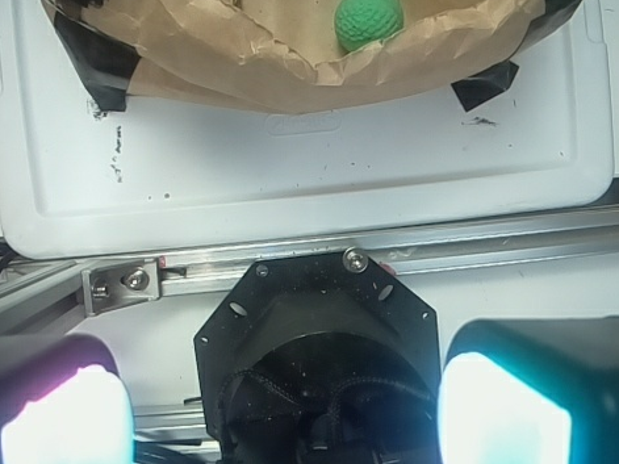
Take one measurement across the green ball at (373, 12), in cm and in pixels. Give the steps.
Actual span ~ 4.0 cm
Edge pixels: (333, 28), (399, 3)
Span in pixels = sqrt((399 - 333)**2 + (28 - 3)**2) = 71 px
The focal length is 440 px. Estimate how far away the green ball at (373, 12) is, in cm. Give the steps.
Depth = focal length * actual span / span in pixels = 440 * 4.0 / 71 = 24.8 cm
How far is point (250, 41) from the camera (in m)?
0.15
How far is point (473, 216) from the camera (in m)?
0.29
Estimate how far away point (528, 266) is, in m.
0.29
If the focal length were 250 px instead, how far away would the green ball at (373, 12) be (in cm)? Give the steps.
Depth = focal length * actual span / span in pixels = 250 * 4.0 / 71 = 14.1 cm
